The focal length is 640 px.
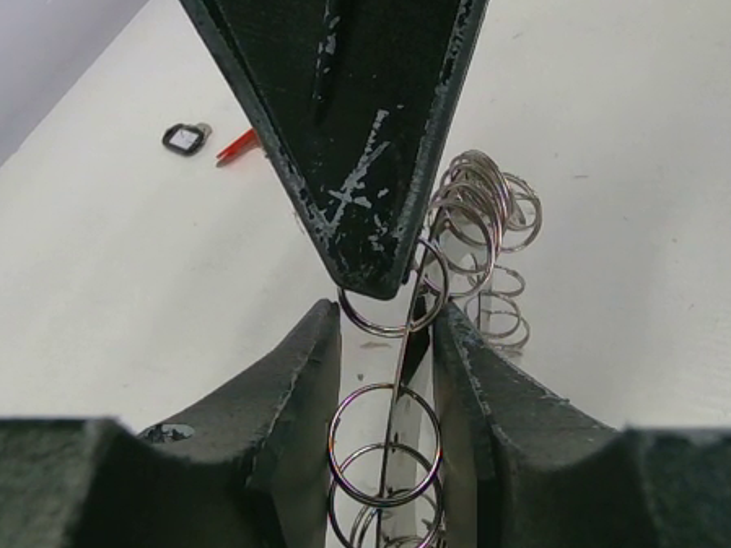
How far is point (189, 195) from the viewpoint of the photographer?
0.44 metres

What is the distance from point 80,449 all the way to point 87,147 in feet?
1.85

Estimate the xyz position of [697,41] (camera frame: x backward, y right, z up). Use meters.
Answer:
(-0.318, 0.174, 0.121)

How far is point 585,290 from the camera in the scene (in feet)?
0.89

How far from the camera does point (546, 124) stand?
1.088 feet

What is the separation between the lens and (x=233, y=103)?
479mm

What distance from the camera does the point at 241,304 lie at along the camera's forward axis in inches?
14.02

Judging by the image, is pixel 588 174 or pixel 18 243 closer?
pixel 588 174

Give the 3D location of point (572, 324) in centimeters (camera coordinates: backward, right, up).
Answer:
(-26.4, 8.6, -2.1)

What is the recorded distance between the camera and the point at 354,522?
0.820 ft

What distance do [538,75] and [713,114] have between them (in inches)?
3.96

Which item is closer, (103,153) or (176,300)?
(176,300)

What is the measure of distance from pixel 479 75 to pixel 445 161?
6.9 cm

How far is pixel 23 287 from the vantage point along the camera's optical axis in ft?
1.51

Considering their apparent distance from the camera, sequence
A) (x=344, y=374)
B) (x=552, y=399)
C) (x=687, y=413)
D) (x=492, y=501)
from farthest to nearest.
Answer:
(x=344, y=374), (x=687, y=413), (x=552, y=399), (x=492, y=501)

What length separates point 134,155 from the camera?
49.9 cm

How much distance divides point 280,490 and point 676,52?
333mm

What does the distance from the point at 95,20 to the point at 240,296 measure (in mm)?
457

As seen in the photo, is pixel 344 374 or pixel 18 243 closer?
pixel 344 374

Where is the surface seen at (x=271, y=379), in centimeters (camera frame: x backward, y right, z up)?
(-9.7, -1.4, -1.6)

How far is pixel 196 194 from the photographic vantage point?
43.3cm

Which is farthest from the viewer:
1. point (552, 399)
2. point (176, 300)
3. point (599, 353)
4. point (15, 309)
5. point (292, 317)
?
point (15, 309)

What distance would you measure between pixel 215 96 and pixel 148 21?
213mm
